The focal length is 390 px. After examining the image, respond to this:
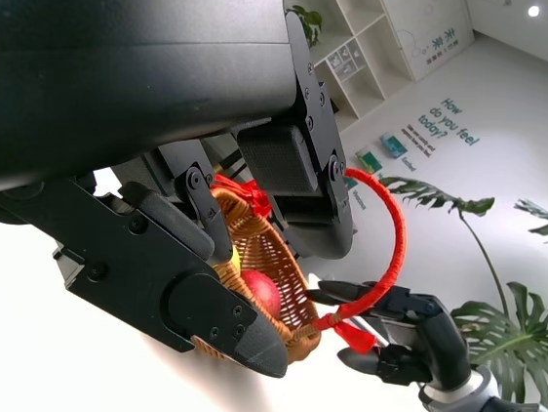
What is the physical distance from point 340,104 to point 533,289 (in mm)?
2695

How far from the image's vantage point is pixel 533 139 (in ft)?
9.507

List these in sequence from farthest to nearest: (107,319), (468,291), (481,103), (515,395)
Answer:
(481,103), (468,291), (515,395), (107,319)

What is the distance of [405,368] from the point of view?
0.353 metres

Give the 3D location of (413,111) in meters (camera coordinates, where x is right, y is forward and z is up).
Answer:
(1.385, 3.761, 0.932)

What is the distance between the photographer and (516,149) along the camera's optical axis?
2.942 meters

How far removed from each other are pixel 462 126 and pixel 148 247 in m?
3.734

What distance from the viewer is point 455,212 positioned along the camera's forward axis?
2.970 meters

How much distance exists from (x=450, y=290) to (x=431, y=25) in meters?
2.577

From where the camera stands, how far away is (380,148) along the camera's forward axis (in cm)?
377.0

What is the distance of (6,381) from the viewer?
197 millimetres

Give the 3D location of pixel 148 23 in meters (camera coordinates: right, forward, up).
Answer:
(-0.020, 0.064, 0.030)

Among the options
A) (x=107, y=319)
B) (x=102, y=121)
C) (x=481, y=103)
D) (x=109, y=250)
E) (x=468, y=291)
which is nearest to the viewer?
(x=102, y=121)

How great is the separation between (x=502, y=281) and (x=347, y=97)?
2428mm

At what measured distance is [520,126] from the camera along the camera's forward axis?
301.6 cm

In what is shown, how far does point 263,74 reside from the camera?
0.293 ft

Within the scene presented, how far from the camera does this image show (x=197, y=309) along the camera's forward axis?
9.8 cm

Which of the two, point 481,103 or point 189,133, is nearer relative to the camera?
point 189,133

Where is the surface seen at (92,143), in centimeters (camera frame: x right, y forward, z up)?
(-3.0, 6.4, 1.0)

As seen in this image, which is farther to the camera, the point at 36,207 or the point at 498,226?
the point at 498,226

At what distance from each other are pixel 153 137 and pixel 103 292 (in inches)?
1.55

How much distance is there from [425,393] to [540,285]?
2.568 metres
